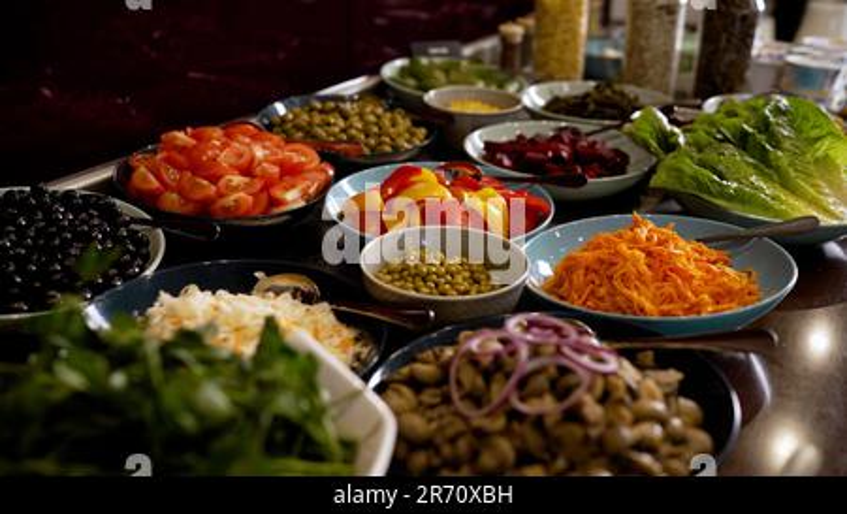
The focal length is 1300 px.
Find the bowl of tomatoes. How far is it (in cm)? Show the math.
Location: (226, 176)
Edges: (115, 174), (332, 179)
Span in the image = sqrt((332 - 115)^2 + (179 - 174)^2) = 217 px
Physical span ≈ 22.7 cm
Distance = focal length * physical span / span in the image = 1300 * 22.7 / 217 = 136.0 cm
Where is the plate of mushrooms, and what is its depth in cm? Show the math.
Location: (554, 403)
Edges: (369, 385), (738, 415)
Span in the image = sqrt((738 - 369)^2 + (415 - 385)^2) = 370 px
Physical span ≈ 29.0 cm
Distance = focal length * physical span / span in the image = 1300 * 29.0 / 370 = 101.9 cm
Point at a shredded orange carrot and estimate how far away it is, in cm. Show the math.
Location: (652, 275)
Edges: (556, 268), (757, 281)
Span in the image = sqrt((757 - 556)^2 + (281 - 268)^2) = 201 px
Physical span ≈ 19.4 cm
Distance = focal length * physical span / span in the image = 1300 * 19.4 / 201 = 125.5 cm
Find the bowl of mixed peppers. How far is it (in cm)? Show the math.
Location: (437, 200)
Edges: (328, 196), (552, 204)
Span in the image = sqrt((552 - 328)^2 + (204 - 196)^2) = 224 px
Physical span ≈ 23.6 cm
Distance = focal length * physical span / span in the image = 1300 * 23.6 / 224 = 137.0 cm
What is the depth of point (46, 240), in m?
1.204
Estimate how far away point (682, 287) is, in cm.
123.0
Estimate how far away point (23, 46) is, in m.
1.322
